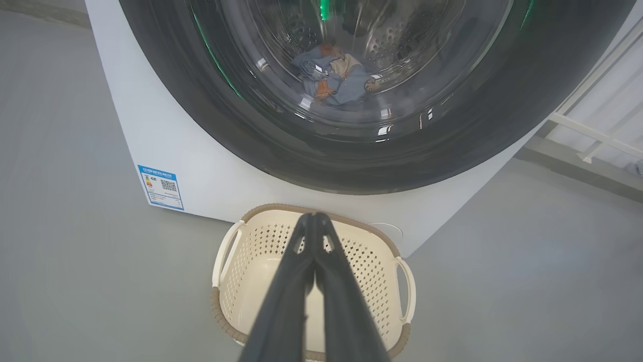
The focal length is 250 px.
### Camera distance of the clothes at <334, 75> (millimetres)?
372 millimetres

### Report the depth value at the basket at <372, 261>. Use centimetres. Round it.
47 centimetres

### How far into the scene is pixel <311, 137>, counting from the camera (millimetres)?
320 millimetres

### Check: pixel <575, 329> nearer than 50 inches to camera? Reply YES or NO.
YES

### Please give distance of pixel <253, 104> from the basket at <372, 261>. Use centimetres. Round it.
35 centimetres

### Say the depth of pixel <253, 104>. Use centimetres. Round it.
30 centimetres

